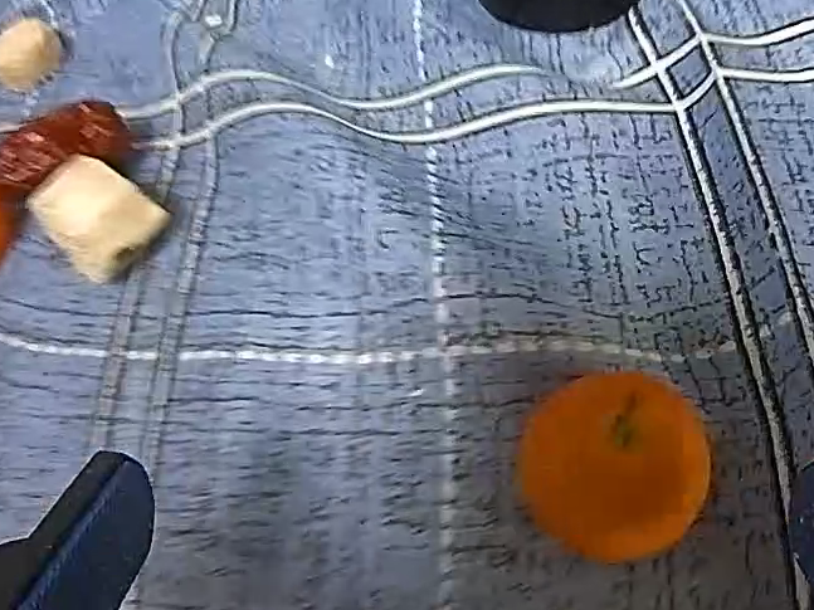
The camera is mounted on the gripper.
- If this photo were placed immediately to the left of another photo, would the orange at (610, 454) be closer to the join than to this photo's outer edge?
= yes
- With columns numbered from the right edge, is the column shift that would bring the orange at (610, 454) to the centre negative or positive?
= positive
